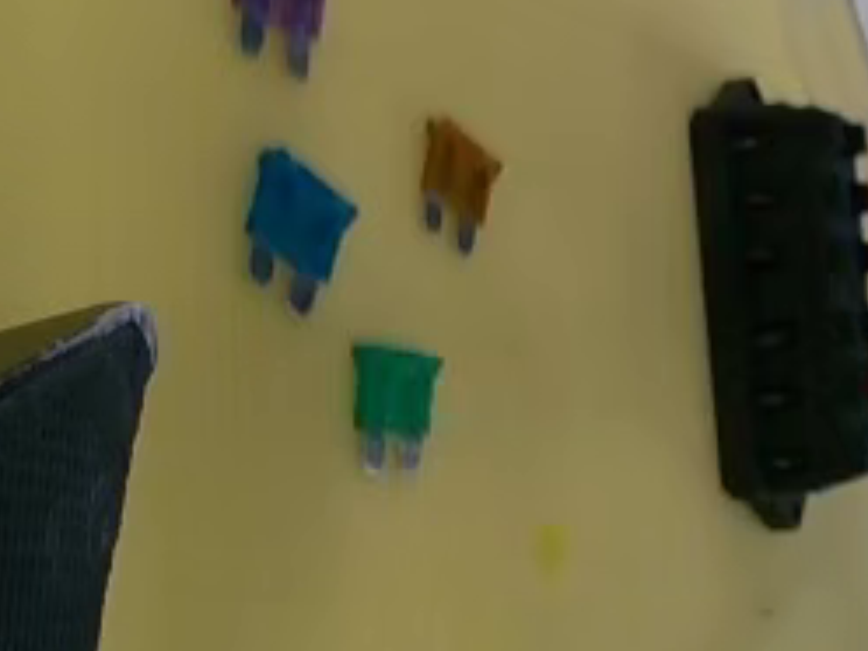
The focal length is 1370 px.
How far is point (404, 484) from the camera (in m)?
0.197
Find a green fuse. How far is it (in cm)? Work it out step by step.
Pixel: (397, 376)
Opposite edges: (397, 348), (397, 460)
Apparent size = 460 − 348 = 112 px
Physical size ≈ 1.6 cm
Depth = focal length × physical size / apparent size = 1370 × 1.6 / 112 = 19.6 cm
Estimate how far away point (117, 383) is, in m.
0.094
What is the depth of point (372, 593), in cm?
18.7
